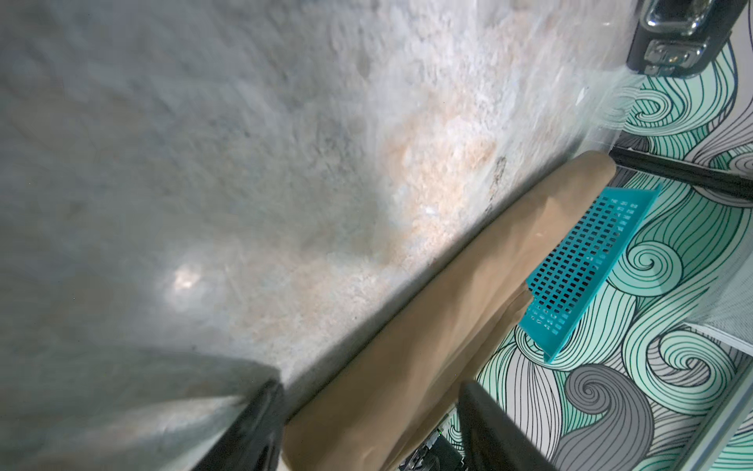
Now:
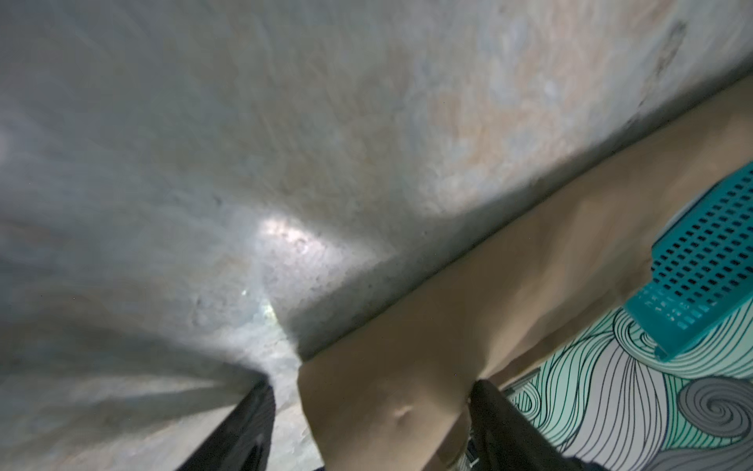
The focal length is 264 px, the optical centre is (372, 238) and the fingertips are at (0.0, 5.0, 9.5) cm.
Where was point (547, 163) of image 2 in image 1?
[437, 248]
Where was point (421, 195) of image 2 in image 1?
[349, 295]
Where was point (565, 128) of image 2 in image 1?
[444, 226]
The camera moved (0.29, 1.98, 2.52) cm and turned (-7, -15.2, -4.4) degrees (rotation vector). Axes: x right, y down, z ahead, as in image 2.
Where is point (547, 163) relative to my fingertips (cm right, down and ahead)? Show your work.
Same point in image 1: (437, 248)
Lens distortion: small, but non-square pixels can throw off triangulation
Depth by eye ≈ 10.2 cm
Right of the camera ≈ 6.8 cm
Down from the camera ≈ -2.7 cm
Offset = (right, down, depth) - fingertips = (6.8, -2.7, 10.2) - (0.0, 5.0, 9.5) = (6.8, -7.7, 0.7) cm
Between the fingers? no
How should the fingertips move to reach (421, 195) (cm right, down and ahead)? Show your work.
Same point in image 1: (349, 295)
Lens distortion: small, but non-square pixels can throw off triangulation
Depth by eye ≈ 7.6 cm
Right of the camera = (x - centre x) · depth / focal length = (421 - 372) · 7.6 / 264 = 1.4 cm
Down from the camera = (y - centre y) · depth / focal length = (195 - 238) · 7.6 / 264 = -1.2 cm
Offset = (right, down, depth) - fingertips = (1.4, -1.2, 7.6) - (0.0, 5.0, 9.5) = (1.4, -6.2, -1.9) cm
Between the fingers? no
